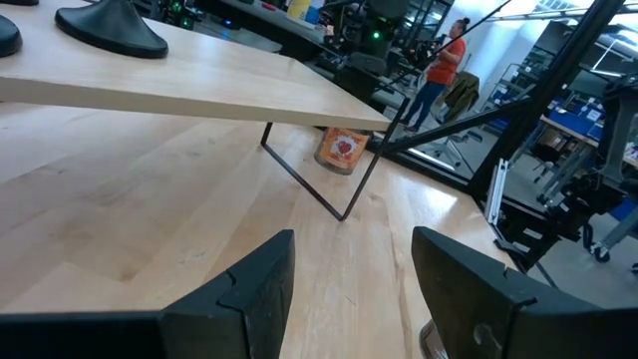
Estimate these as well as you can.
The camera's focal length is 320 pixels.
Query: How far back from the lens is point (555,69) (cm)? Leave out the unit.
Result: 66.2
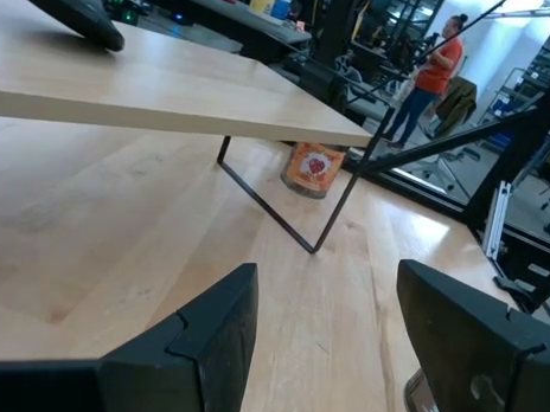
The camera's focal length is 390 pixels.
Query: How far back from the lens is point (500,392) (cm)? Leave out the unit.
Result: 6.1
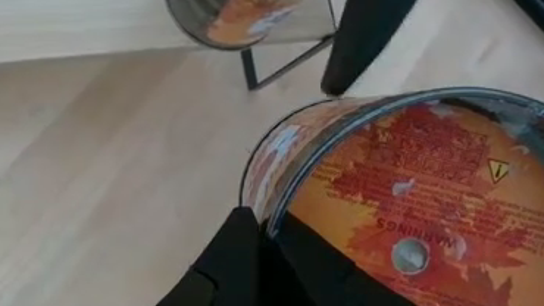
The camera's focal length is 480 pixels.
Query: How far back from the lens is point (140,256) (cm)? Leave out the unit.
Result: 39.7
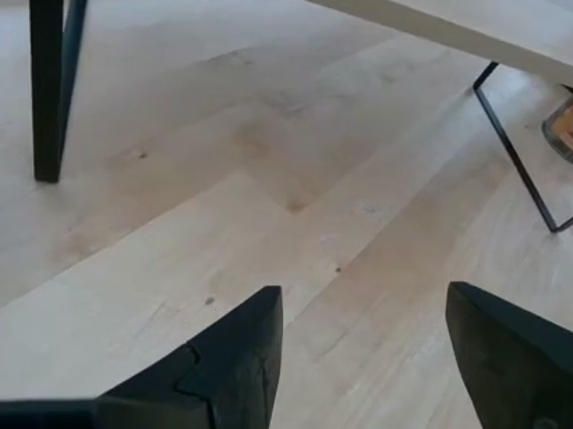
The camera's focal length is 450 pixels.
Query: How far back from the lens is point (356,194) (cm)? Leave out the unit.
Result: 32.8
